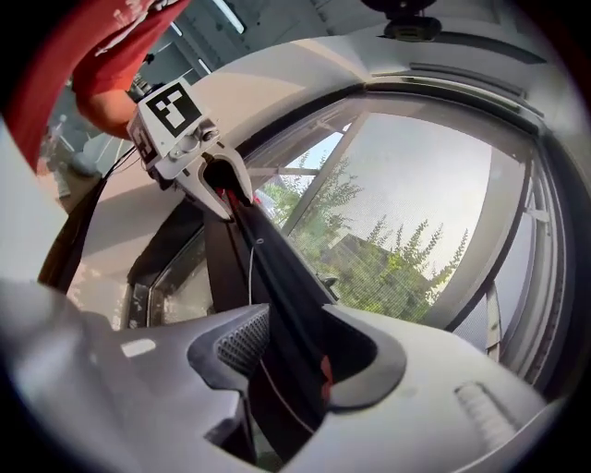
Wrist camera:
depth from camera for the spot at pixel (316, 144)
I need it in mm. 513
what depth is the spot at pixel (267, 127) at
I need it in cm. 39.3
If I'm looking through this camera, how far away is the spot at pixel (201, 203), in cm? 16.6
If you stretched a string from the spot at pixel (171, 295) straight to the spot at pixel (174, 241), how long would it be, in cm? 35.5
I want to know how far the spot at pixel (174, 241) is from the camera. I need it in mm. 446
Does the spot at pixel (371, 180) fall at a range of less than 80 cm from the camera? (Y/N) Y
